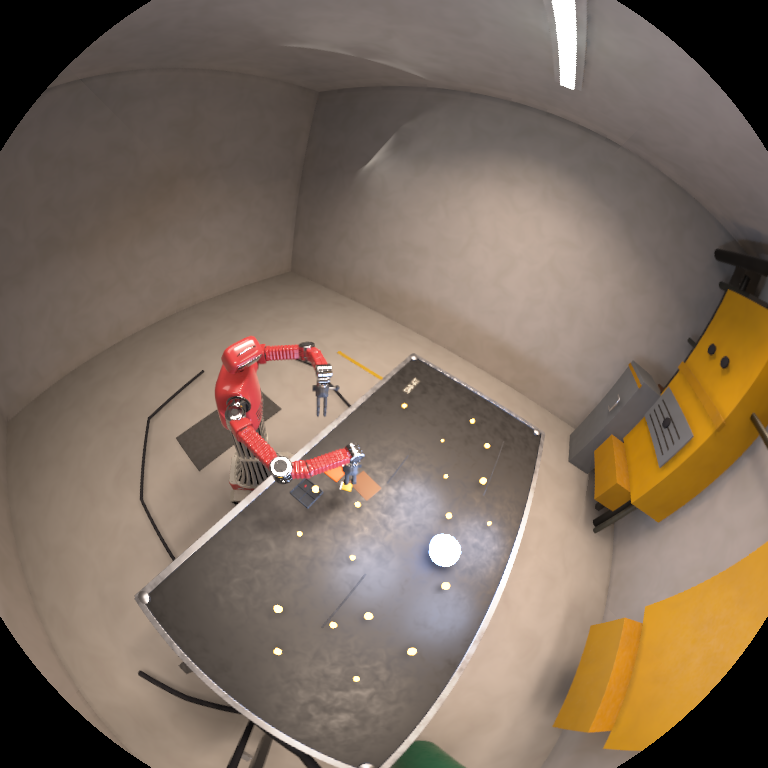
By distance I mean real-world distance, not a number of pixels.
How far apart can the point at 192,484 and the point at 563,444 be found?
4559 mm

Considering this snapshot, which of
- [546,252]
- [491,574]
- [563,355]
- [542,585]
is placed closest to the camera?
[491,574]

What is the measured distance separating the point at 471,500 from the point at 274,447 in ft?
5.961

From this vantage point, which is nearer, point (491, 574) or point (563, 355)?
point (491, 574)

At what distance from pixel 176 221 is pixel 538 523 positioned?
6142mm

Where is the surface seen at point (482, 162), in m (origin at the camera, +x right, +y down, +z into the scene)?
(1.288, -2.895, 2.534)

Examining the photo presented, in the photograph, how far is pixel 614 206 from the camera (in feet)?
6.225

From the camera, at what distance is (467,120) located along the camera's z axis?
2.250 metres

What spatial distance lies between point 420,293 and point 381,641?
4.210 m

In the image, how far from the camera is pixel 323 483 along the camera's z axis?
1388 mm

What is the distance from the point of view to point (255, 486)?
1816 mm

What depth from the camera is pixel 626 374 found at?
2.501 metres

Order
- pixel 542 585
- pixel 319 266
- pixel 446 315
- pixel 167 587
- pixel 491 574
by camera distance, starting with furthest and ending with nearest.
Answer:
pixel 319 266 → pixel 446 315 → pixel 542 585 → pixel 491 574 → pixel 167 587

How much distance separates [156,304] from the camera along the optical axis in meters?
3.101

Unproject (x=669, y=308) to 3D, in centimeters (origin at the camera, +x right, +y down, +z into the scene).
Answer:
(370.2, -97.9, 198.9)

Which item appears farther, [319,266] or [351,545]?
[319,266]

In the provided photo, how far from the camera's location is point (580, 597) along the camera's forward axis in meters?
1.650

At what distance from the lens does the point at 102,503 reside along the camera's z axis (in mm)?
1331

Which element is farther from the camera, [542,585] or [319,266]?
[319,266]

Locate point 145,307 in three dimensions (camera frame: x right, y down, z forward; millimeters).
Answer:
(-3721, -1193, 2939)

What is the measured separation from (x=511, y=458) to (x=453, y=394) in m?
0.707

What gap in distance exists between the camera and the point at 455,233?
3297 mm

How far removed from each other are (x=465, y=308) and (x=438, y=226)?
1.286m
